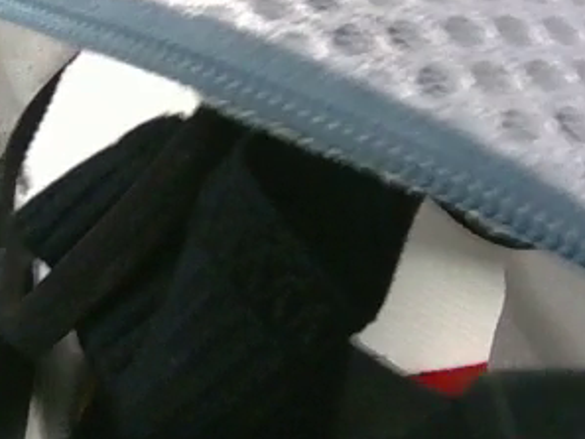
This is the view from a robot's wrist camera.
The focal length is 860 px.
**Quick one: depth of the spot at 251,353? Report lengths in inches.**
3.0 inches

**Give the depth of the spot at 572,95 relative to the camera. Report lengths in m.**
0.074 metres

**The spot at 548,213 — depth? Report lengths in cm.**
6.9 centimetres

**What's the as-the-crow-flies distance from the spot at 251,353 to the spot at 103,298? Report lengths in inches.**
0.6 inches

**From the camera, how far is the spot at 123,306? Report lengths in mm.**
82 millimetres

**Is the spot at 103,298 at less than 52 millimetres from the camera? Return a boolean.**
False

